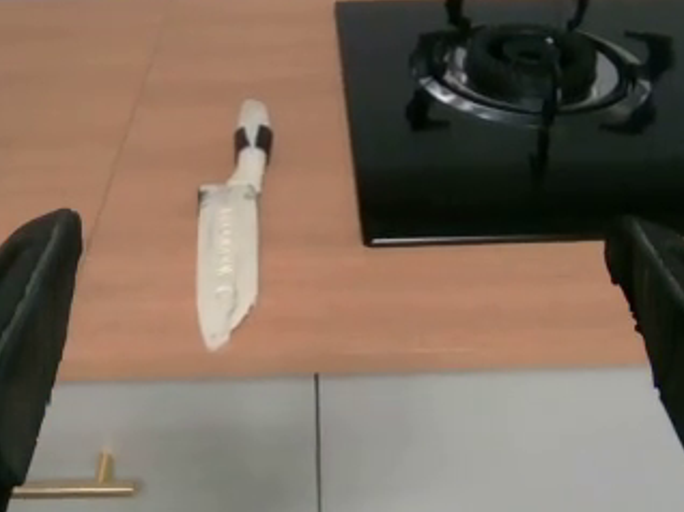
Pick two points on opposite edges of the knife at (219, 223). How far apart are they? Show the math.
Physical size ≈ 3.8 cm
Opposite edges: (198, 221), (257, 227)
Apparent size = √((257 − 198)² + (227 − 221)²) = 59 px
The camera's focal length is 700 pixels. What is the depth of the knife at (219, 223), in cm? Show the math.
Depth = focal length × physical size ÷ apparent size = 700 × 3.8 ÷ 59 = 45.1 cm
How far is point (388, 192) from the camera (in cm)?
47.7
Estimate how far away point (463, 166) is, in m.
0.496
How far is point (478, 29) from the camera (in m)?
0.641
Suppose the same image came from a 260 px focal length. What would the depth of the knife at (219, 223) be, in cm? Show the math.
Depth = focal length × physical size ÷ apparent size = 260 × 3.8 ÷ 59 = 16.7 cm
